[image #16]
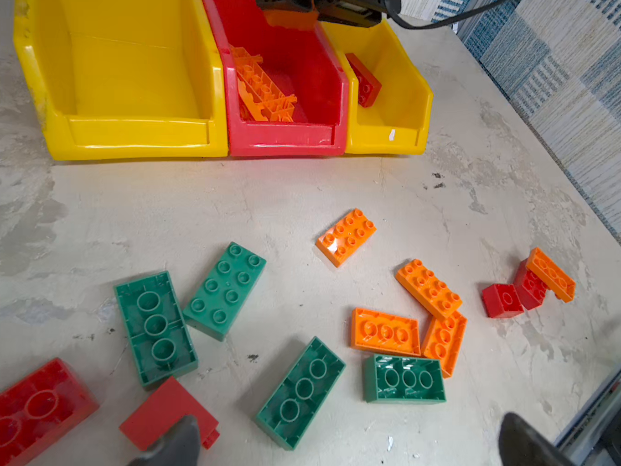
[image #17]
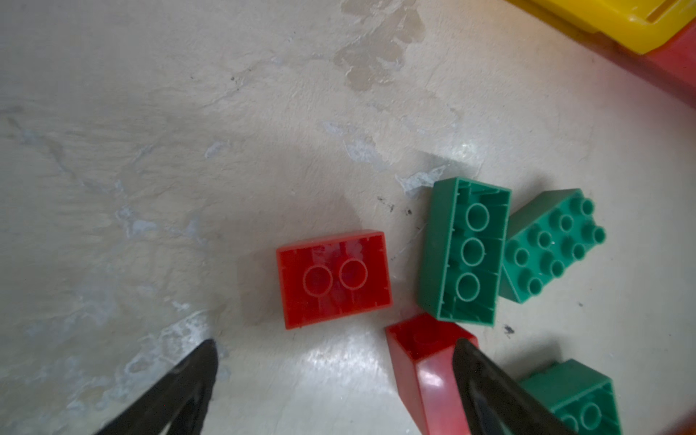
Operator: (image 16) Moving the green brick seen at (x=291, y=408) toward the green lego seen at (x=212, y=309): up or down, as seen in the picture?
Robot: up
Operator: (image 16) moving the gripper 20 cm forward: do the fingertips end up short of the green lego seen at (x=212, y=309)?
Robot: no
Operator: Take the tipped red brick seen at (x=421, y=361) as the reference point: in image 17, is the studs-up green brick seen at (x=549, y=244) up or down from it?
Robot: up
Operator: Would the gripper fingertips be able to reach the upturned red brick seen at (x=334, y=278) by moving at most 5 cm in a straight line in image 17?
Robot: yes
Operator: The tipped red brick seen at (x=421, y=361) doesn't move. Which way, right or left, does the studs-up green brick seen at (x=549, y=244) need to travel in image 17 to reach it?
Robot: left
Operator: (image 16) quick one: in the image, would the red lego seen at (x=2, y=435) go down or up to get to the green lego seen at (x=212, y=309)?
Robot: up
